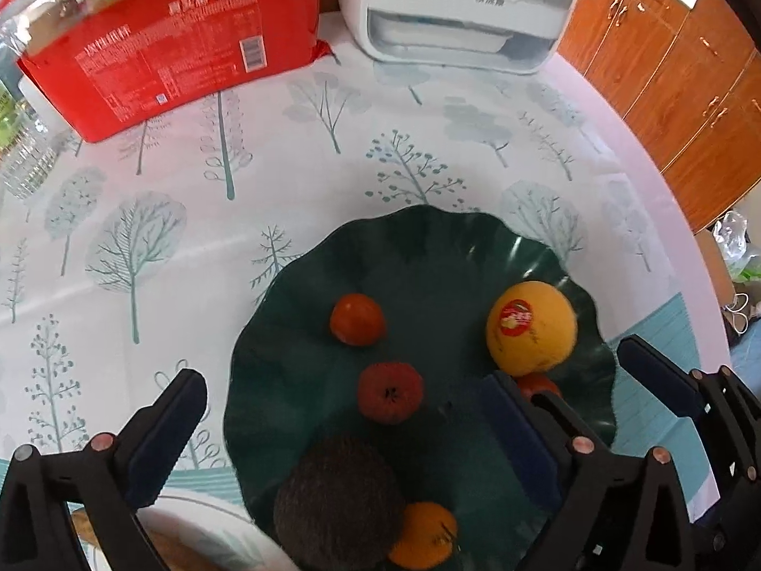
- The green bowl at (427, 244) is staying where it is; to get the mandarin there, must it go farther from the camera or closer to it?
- Farther
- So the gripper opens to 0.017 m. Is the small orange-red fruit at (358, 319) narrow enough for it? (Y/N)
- N
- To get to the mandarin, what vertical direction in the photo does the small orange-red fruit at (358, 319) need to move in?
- Down
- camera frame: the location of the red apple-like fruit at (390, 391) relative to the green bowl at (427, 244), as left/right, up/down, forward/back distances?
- Left: 0.030 m, then down: 0.076 m, then back: 0.047 m
